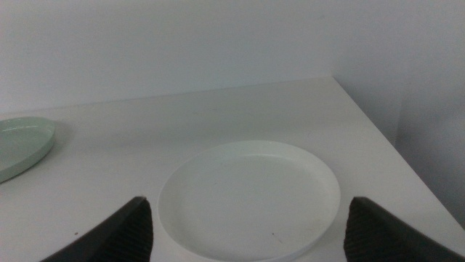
The depth of the white bowl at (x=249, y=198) is 356 mm.
The white bowl lies to the gripper's right.
